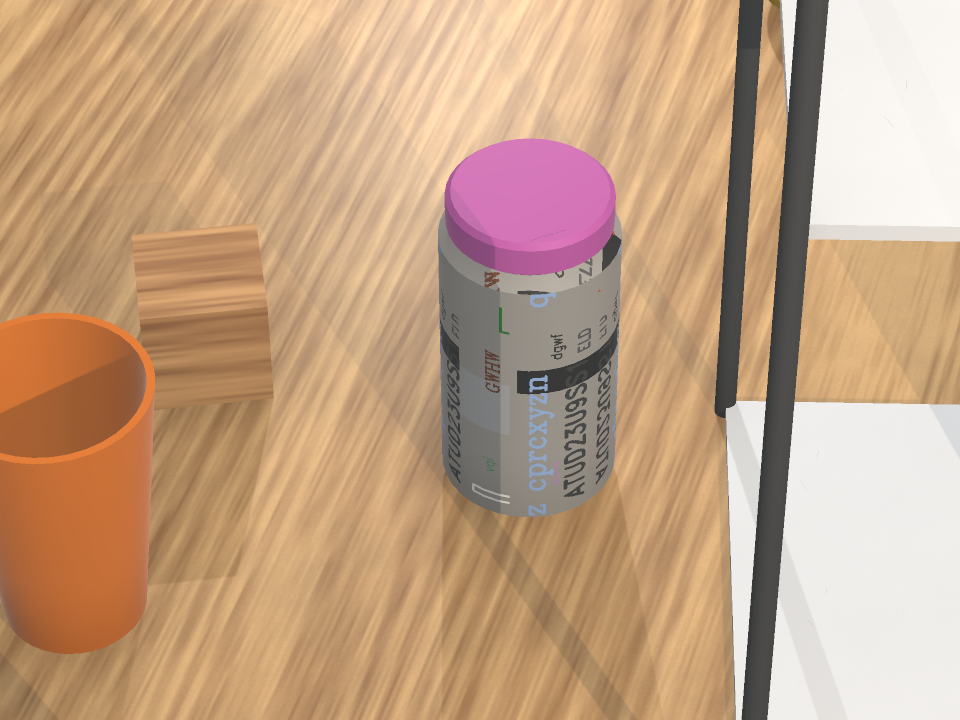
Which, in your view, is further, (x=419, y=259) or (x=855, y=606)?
(x=419, y=259)

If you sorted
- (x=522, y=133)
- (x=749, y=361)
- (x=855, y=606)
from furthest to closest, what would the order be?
(x=522, y=133) → (x=749, y=361) → (x=855, y=606)

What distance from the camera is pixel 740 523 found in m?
1.220

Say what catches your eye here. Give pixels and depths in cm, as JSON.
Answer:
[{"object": "cup", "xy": [78, 497], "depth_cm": 111.6}]

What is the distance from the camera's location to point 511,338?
45.65 inches

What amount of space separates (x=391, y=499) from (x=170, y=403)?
0.329 feet

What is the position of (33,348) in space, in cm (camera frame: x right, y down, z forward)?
(-15.8, -0.4, 115.7)

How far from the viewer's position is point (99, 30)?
56.92 inches

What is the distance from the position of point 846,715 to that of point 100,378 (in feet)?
0.953

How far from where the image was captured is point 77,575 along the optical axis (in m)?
1.148

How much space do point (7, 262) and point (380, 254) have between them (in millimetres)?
153

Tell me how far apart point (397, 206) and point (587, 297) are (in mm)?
222

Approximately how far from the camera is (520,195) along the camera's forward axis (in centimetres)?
115.2

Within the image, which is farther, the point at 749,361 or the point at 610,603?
the point at 749,361

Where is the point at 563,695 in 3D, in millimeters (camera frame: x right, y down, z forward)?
(30, 120, 1168)

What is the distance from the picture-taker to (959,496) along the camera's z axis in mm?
1230

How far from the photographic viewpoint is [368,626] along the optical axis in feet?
3.910

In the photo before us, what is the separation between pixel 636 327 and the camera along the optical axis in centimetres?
130.6
